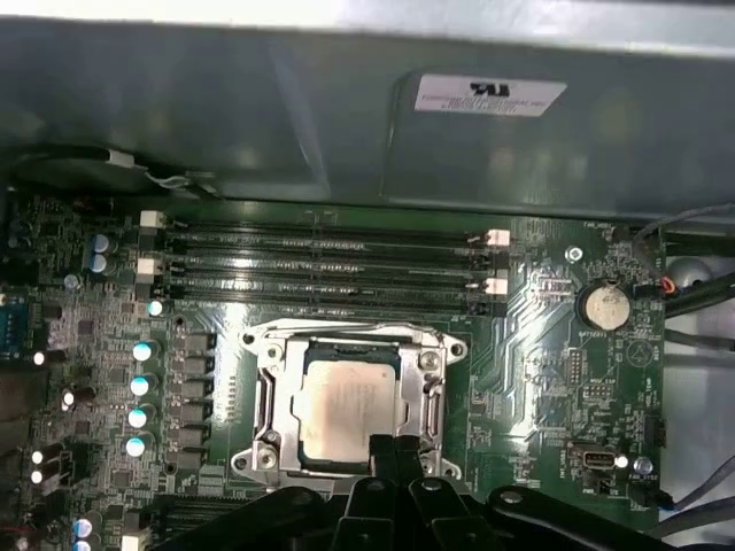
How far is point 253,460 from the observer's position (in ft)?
0.656

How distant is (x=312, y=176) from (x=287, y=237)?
0.041 metres

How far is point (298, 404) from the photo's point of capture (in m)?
0.198

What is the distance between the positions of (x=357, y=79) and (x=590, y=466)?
0.600 ft

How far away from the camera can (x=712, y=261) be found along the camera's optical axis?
8.85 inches

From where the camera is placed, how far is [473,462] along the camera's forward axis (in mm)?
204

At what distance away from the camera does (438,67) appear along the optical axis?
0.291 ft

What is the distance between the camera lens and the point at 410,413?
7.78 inches

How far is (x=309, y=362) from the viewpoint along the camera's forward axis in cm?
20.1

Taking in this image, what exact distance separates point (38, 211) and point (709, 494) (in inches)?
13.57

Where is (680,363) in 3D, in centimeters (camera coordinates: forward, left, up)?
(22.2, -15.6, -4.1)

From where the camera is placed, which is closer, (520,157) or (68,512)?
(520,157)

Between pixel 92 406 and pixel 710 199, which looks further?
pixel 92 406

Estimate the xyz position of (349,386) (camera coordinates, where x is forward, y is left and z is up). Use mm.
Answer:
(197, 6, -46)

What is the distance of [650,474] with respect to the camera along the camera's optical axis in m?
0.204

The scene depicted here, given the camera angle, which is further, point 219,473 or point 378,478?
point 219,473

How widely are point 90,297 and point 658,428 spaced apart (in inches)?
10.35

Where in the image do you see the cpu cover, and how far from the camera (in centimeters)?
[268,396], 20.0 centimeters
